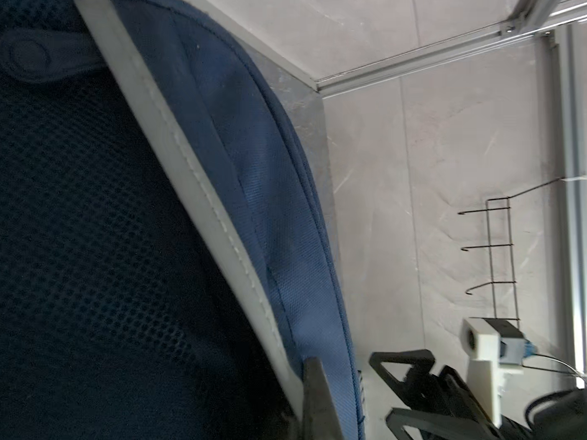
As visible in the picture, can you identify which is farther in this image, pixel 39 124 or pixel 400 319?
pixel 400 319

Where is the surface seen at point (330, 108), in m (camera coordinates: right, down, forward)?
(0.101, -0.277, 0.739)

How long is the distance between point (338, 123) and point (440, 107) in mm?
241

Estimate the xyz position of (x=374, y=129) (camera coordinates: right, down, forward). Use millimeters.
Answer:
(205, -212, 698)

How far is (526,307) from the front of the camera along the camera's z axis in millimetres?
596

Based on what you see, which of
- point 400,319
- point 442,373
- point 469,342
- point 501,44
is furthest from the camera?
point 400,319

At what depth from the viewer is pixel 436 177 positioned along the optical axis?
0.649 metres

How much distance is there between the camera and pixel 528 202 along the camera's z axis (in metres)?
0.572

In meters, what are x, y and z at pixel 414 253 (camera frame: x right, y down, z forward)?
(0.304, 0.079, 0.694)

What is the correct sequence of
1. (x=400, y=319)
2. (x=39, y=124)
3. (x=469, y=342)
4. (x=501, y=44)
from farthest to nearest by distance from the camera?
1. (x=400, y=319)
2. (x=501, y=44)
3. (x=469, y=342)
4. (x=39, y=124)

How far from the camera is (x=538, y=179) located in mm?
561

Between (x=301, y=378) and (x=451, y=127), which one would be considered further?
(x=451, y=127)

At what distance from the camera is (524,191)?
1.876ft

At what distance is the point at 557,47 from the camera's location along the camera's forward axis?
0.506m

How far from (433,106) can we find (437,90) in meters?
0.033

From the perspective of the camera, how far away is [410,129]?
66.1cm

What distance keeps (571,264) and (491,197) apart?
0.183 meters

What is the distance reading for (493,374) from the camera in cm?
25.9

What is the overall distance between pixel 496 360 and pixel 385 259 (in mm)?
473

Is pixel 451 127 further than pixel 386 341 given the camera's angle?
No

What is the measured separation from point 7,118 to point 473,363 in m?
0.364

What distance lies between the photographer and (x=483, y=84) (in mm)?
584

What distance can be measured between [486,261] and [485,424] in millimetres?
472
